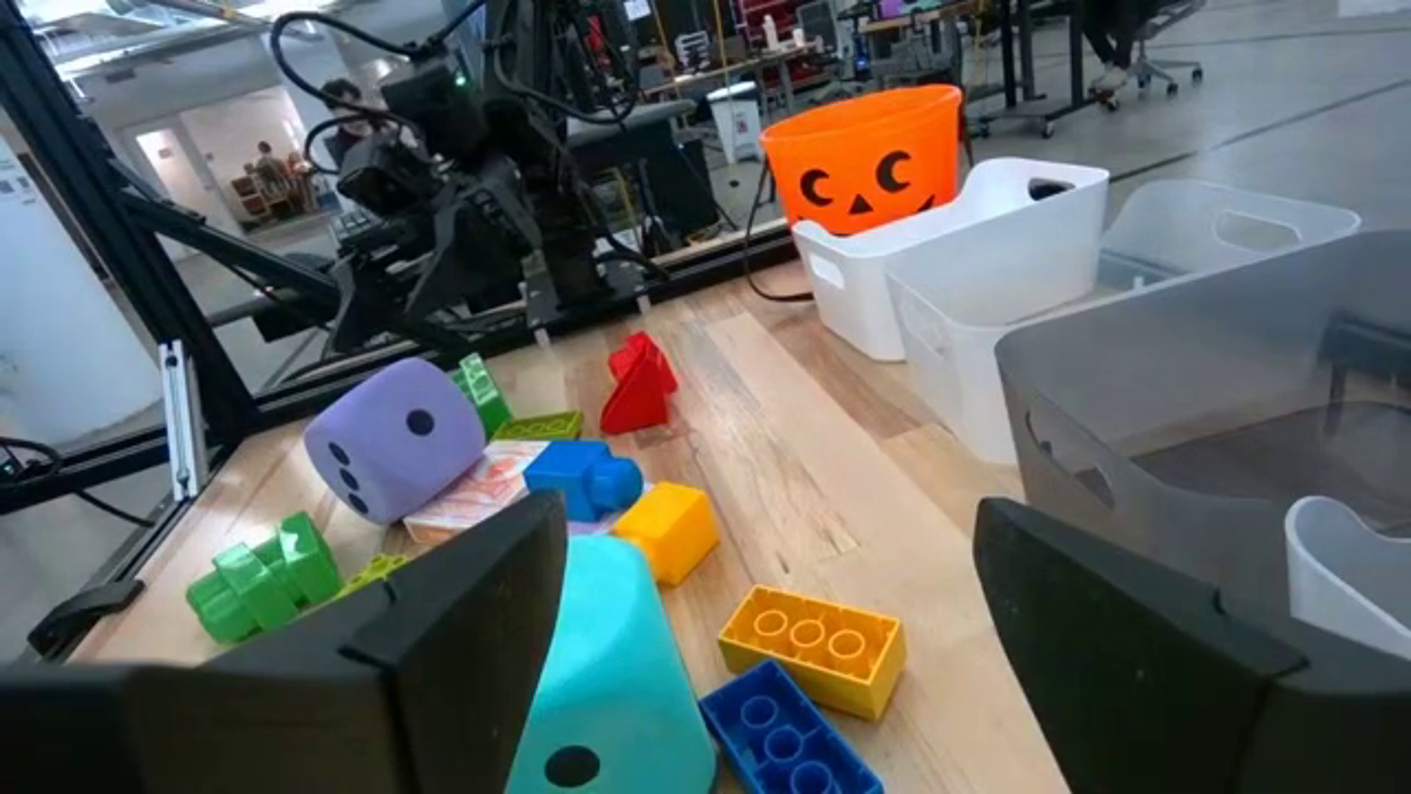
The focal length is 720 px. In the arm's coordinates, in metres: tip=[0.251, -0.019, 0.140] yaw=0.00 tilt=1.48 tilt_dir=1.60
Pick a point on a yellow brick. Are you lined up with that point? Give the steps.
Yellow brick: at (669, 521)
Spot straight below the gripper: below the image
Error right in the image ≈ -0.063 m
Error up in the image ≈ 0.196 m
Image right, in the arm's axes = (cos(yaw), sin(yaw)) = (cos(0.00), sin(0.00)) = (1.000, 0.000)
Image up, in the arm's axes = (-sin(yaw), cos(yaw)) = (0.000, 1.000)
Move = error right × image right + error up × image up = -0.063 × (1.000, 0.000) + 0.196 × (0.000, 1.000) = (-0.063, 0.196) m
Goal = tip + move = (0.251, -0.019) + (-0.063, 0.196) = (0.188, 0.177) m
Distance to move = √((-0.063)² + 0.196²) = 0.206 m
Lined up (within 0.02 m)? 0.206 ≥ 0.02, so no
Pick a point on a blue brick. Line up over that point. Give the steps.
Blue brick: at (785, 750)
Spot straight below the gripper: below the image
Error right in the image ≈ -0.020 m
Error up in the image ≈ 0.072 m
Image right, in the arm's axes = (cos(yaw), sin(yaw)) = (cos(0.00), sin(0.00)) = (1.000, 0.000)
Image up, in the arm's axes = (-sin(yaw), cos(yaw)) = (0.000, 1.000)
Move = error right × image right + error up × image up = -0.020 × (1.000, 0.000) + 0.072 × (0.000, 1.000) = (-0.020, 0.072) m
Goal = tip + move = (0.251, -0.019) + (-0.020, 0.072) = (0.231, 0.053) m
Distance to move = √((-0.020)² + 0.072²) = 0.075 m
Already lined up (within 0.02 m)? 0.075 ≥ 0.02, so no
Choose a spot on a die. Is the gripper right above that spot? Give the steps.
Die: at (393, 440)
Spot straight below the gripper: below the image
Error right in the image ≈ -0.229 m
Error up in the image ≈ 0.285 m
Image right, in the arm's axes = (cos(yaw), sin(yaw)) = (cos(0.00), sin(0.00)) = (1.000, 0.000)
Image up, in the arm's axes = (-sin(yaw), cos(yaw)) = (0.000, 1.000)
Move = error right × image right + error up × image up = -0.229 × (1.000, 0.000) + 0.285 × (0.000, 1.000) = (-0.229, 0.285) m
Goal = tip + move = (0.251, -0.019) + (-0.229, 0.285) = (0.022, 0.266) m
Distance to move = √((-0.229)² + 0.285²) = 0.366 m
Lined up (within 0.02 m)? 0.366 ≥ 0.02, so no
